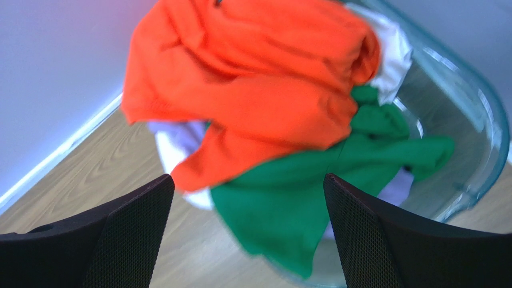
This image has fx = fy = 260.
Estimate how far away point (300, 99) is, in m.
0.21
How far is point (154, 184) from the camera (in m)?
0.13
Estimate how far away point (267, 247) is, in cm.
22.4
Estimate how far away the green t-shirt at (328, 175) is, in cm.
24.4
